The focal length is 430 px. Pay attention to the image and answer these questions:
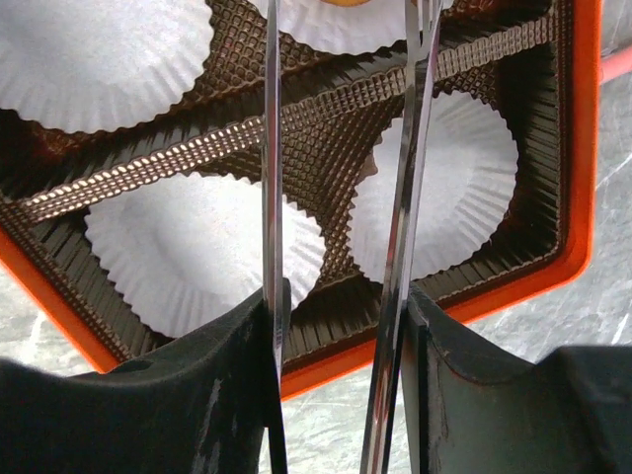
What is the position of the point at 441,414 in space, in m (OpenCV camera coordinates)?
(0.020, 0.028, 0.067)

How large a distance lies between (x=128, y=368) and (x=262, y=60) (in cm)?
12.5

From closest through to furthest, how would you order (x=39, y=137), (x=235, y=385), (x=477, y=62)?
(x=235, y=385), (x=477, y=62), (x=39, y=137)

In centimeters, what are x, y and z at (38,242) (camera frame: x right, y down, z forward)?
(-8.8, 0.2, 14.5)

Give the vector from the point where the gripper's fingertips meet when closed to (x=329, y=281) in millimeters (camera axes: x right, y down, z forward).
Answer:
(-3, 4, 65)

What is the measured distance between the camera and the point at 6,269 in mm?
136

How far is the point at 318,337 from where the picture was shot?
198 mm

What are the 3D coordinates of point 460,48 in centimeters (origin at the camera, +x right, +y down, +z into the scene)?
(4.8, -6.3, 13.8)

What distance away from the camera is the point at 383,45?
155mm

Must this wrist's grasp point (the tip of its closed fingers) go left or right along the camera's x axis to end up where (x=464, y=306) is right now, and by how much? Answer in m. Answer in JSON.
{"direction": "right", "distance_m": 0.058}

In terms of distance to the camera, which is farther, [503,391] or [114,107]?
[114,107]

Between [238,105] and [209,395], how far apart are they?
10.8 cm

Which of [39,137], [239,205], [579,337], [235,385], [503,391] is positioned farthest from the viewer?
[579,337]

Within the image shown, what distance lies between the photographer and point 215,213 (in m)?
0.193

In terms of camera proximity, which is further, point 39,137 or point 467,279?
point 467,279

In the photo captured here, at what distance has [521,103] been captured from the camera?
17.2cm

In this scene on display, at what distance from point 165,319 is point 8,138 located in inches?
3.56

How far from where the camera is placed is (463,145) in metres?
0.178

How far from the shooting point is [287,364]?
19.2 cm

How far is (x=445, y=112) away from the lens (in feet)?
0.553

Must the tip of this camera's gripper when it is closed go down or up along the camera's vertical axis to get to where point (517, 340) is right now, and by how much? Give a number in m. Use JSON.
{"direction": "down", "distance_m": 0.054}

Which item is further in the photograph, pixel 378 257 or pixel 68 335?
pixel 378 257

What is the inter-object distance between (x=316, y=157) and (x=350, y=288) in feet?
0.228

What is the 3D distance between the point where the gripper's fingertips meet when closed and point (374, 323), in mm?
52

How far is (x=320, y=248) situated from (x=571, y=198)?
0.110 m

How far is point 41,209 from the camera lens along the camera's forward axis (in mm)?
140

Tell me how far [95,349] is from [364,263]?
0.358ft
